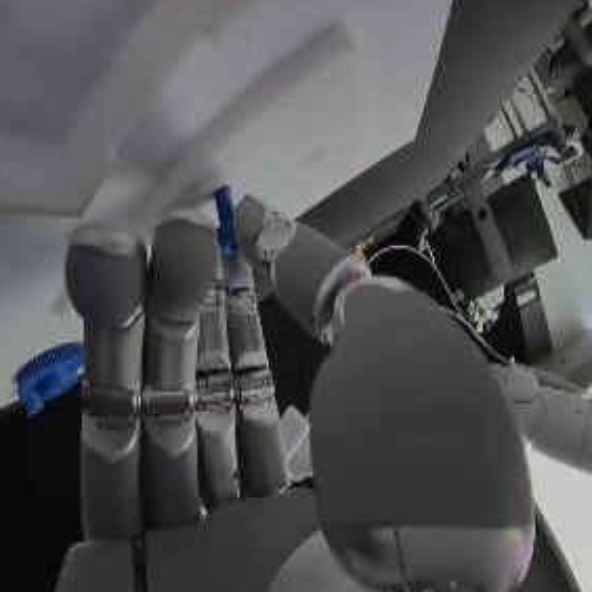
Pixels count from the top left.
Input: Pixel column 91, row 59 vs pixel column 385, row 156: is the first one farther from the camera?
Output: no
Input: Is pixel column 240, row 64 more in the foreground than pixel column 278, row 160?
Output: yes
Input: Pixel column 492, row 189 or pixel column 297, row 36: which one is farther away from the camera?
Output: pixel column 492, row 189
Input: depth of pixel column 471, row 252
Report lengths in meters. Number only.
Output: 1.046
